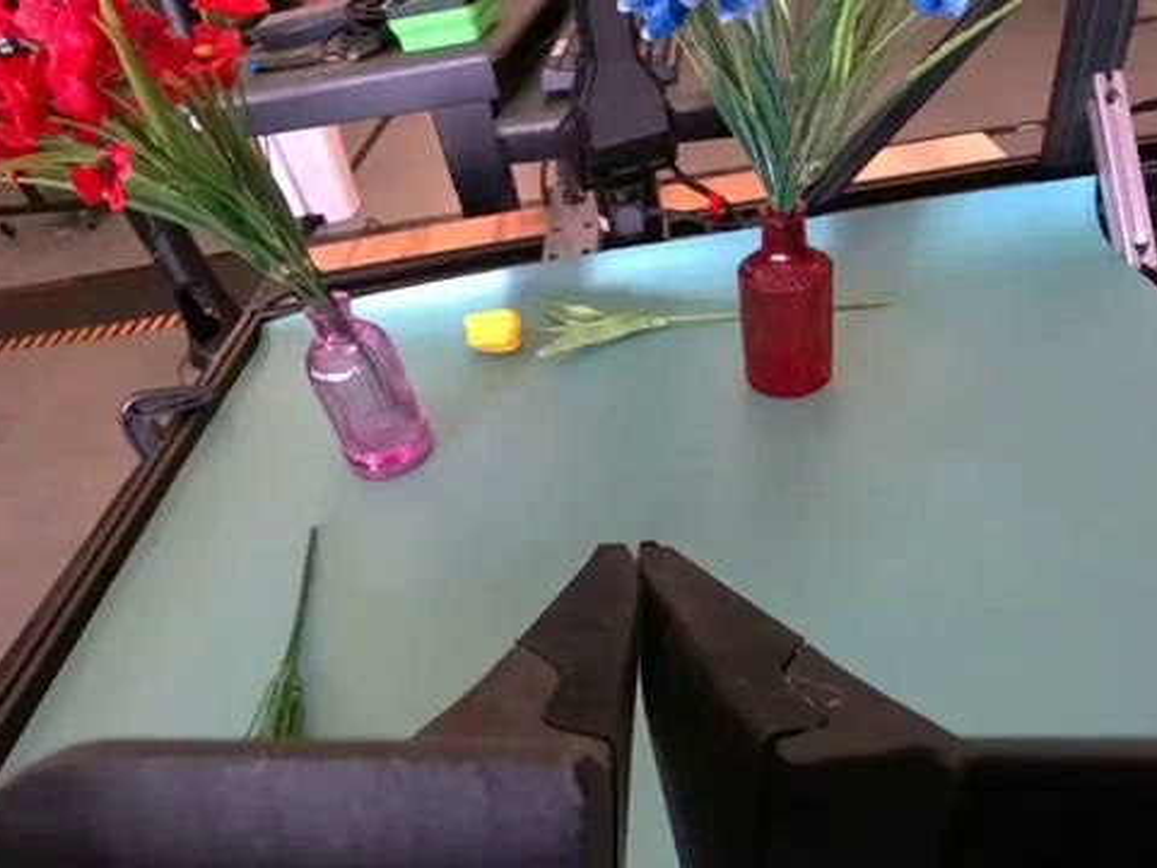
Q: Would the gripper, opening to 13 cm, be too small for the dark red vase located at <787, 305>? Return a boolean.
A: False
Q: Picture the camera frozen in place: which way must the dark red vase located at <787, 305> move to reach the horizontal centre of the image?
A: Left.
Q: Is the pink vase located at <372, 396> too wide to fit between gripper fingers opened all the way to 3 cm? Return a boolean.
A: True
Q: Which 3D move takes the loose yellow tulip located at <490, 331> to the pink vase located at <372, 396>, stated as camera left/right, up/down and forward/back distances?
A: 6.6 cm to the left, then 5.9 cm down, then 11.8 cm back.
